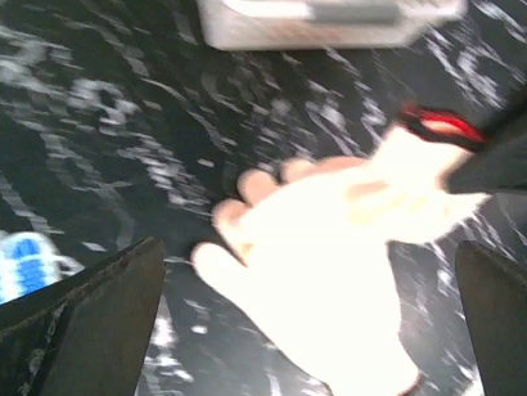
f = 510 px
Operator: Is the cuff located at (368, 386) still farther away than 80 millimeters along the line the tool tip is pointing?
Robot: No
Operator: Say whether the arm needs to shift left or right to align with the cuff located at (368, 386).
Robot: Right
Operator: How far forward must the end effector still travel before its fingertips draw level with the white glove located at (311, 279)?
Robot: 4.9 inches
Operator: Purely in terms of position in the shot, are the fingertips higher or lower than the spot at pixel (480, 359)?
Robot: Higher
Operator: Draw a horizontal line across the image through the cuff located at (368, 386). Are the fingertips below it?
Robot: No
